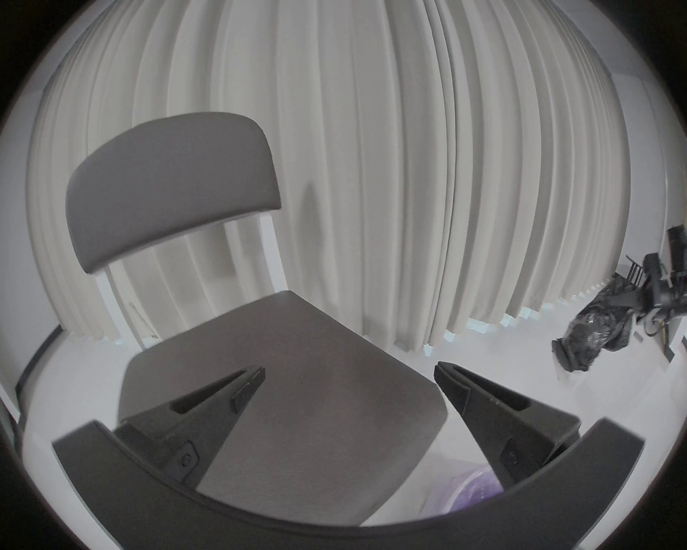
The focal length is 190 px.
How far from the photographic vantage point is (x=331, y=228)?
50.2 centimetres

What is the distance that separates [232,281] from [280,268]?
33.5cm

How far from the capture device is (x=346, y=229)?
55.2cm

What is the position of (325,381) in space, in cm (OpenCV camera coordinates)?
(-2.1, 11.6, 18.9)

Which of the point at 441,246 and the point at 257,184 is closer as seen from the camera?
the point at 257,184

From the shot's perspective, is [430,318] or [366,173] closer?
[366,173]

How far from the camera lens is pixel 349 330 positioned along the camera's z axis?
265 mm

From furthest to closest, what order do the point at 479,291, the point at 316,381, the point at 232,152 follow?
the point at 479,291 > the point at 232,152 > the point at 316,381

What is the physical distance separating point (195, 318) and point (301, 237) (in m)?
0.564

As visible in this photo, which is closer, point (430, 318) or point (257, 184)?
point (257, 184)

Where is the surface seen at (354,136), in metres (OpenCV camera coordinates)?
(0.030, -0.412, 0.464)

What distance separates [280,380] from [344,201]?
47.4 cm

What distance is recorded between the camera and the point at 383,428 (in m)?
0.137

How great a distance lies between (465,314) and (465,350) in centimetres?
16.4

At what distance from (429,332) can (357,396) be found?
631mm

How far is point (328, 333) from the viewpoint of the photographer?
261 millimetres

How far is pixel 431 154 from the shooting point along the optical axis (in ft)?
1.354

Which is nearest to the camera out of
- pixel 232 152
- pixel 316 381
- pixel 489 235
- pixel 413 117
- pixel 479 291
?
pixel 316 381

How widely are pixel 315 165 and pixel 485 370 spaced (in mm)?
945

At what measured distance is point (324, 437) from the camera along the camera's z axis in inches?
5.21

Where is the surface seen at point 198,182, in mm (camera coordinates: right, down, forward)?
(-235, -152, 229)

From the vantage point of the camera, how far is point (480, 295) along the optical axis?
29.49 inches

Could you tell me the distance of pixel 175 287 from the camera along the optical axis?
54.5cm
